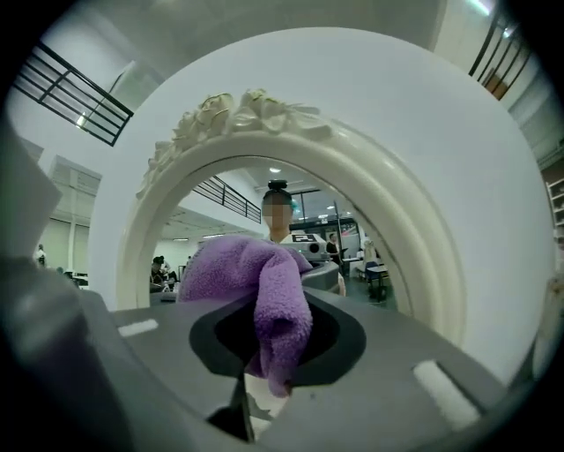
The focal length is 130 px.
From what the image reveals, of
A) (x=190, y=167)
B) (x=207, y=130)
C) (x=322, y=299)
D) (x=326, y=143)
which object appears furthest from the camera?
(x=190, y=167)

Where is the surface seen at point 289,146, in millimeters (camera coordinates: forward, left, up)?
(116, -8, 72)

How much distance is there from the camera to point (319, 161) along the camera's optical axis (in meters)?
0.109

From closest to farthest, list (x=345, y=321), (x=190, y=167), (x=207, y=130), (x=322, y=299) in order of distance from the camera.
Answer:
(x=345, y=321)
(x=322, y=299)
(x=207, y=130)
(x=190, y=167)

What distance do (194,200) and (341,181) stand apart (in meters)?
3.564

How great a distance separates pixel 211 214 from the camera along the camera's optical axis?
345.5 centimetres

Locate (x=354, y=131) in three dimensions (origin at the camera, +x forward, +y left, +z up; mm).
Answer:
(95, -65, 80)

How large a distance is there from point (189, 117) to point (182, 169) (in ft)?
0.246

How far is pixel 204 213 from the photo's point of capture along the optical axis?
3.193 m

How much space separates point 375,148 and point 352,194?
0.144 feet

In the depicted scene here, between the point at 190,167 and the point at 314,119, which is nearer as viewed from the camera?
the point at 314,119

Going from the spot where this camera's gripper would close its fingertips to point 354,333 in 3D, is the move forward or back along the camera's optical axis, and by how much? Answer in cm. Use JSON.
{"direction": "back", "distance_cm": 6.0}

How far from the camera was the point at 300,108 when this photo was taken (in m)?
0.107

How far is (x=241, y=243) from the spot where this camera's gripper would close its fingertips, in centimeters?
4.4

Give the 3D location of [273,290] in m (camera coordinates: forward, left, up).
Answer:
(0.079, 0.005, -0.043)

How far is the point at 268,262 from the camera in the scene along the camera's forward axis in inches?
3.86

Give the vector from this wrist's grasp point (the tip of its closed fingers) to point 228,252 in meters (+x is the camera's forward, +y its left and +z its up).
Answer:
(-0.004, 0.036, 0.029)

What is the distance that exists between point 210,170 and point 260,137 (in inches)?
3.98

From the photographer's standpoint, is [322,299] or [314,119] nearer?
[322,299]

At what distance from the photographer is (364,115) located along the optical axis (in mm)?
99

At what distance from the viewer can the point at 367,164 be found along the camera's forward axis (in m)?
0.088

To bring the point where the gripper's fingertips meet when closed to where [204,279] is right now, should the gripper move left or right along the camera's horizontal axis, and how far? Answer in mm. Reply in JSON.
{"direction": "left", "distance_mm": 52}

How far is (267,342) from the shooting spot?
6.9 cm

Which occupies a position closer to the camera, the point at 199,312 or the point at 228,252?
the point at 199,312

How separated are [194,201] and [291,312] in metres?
3.575

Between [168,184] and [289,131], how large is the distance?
19.8 cm

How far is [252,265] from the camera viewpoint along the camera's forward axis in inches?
3.92
